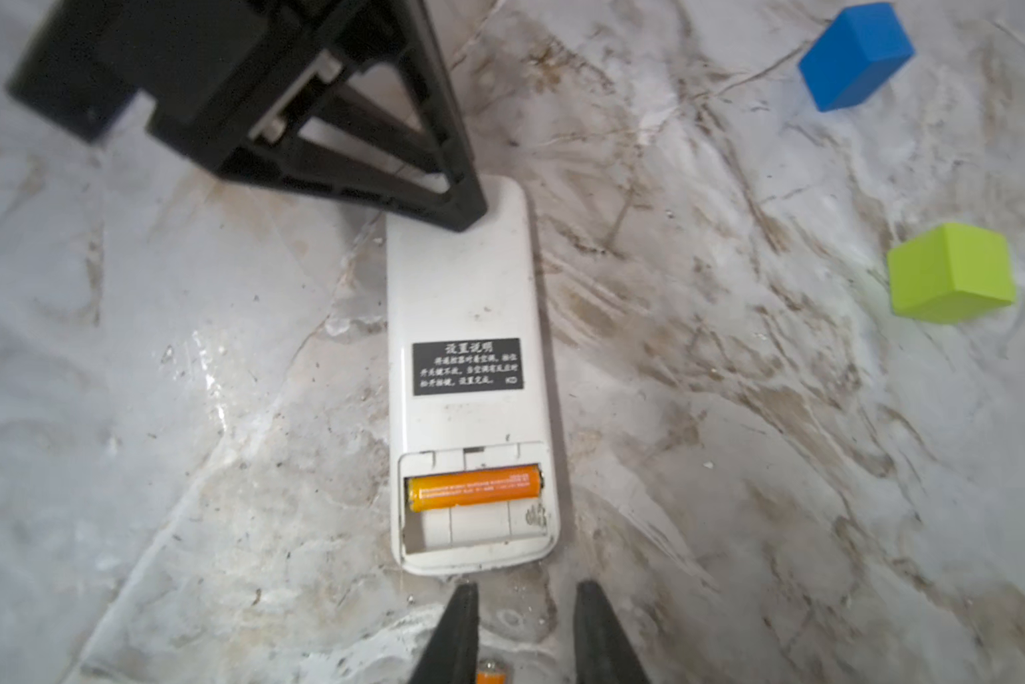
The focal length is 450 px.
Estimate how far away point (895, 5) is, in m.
0.262
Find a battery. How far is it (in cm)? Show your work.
Pixel: (438, 492)
Endpoints: (408, 495), (540, 479)
Apparent span = √((540 − 408)² + (495 − 479)²) = 133 px
True span ≈ 4.3 cm
Depth = focal length × true span / apparent span = 450 × 4.3 / 133 = 14.5 cm
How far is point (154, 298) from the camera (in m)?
0.159
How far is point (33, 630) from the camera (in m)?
0.132
